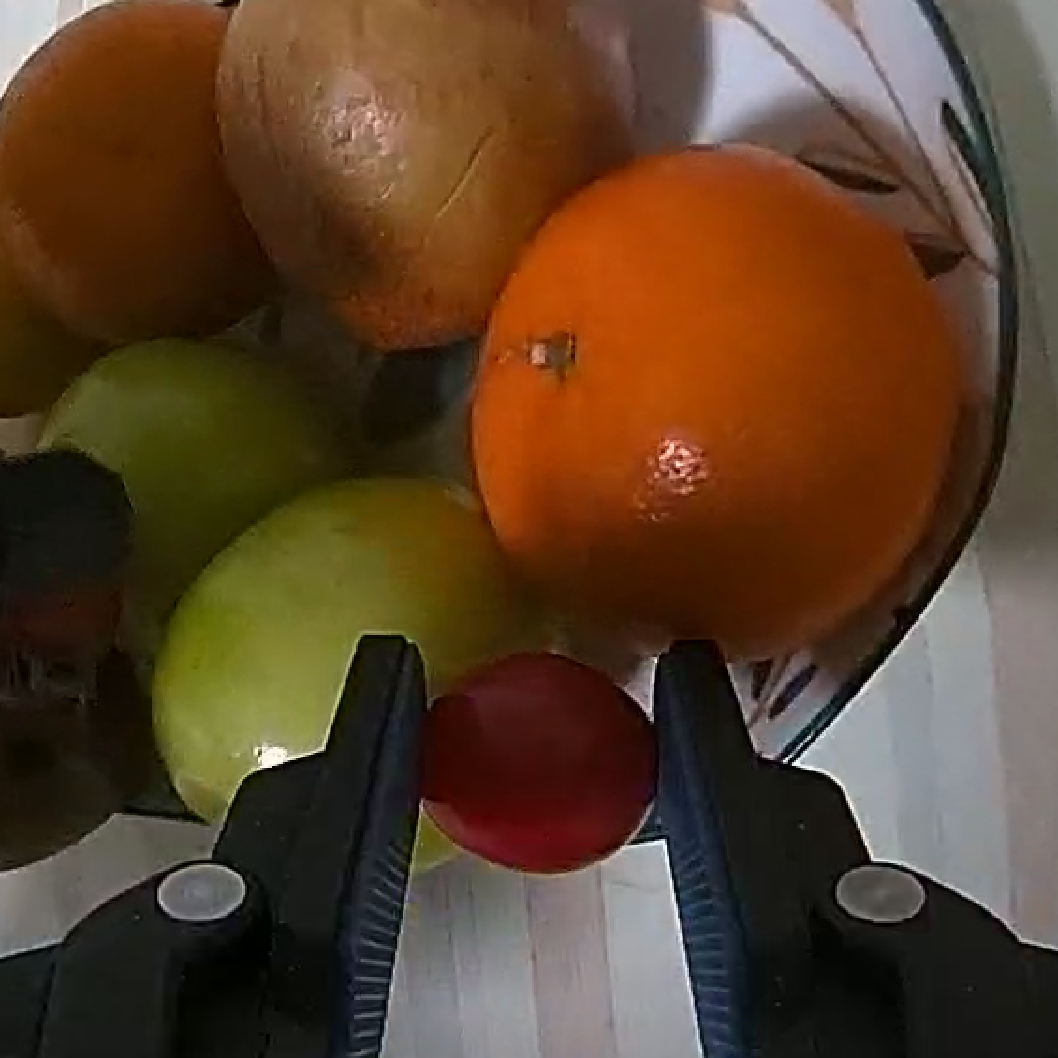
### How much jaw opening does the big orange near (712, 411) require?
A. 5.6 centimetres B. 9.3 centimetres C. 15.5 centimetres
A

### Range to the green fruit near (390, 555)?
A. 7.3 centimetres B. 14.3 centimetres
B

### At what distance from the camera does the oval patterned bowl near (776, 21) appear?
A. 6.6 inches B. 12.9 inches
A

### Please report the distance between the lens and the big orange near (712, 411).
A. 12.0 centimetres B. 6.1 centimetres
A

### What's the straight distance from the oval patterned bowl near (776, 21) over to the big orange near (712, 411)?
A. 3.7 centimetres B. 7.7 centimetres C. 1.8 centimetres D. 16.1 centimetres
B

